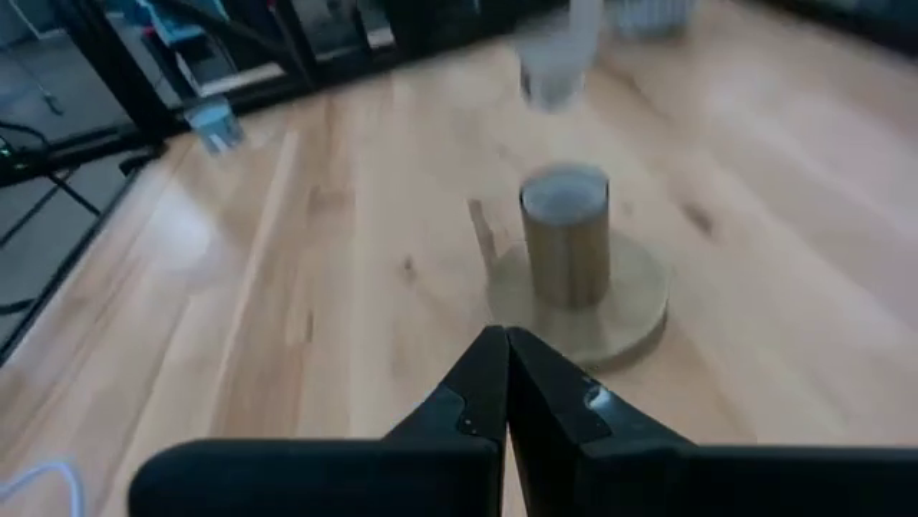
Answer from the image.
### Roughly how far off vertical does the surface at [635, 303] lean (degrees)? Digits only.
86

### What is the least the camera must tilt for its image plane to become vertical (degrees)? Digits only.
41

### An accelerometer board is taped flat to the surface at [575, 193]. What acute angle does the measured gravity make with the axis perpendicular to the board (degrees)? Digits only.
9

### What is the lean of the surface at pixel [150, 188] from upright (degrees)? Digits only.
90

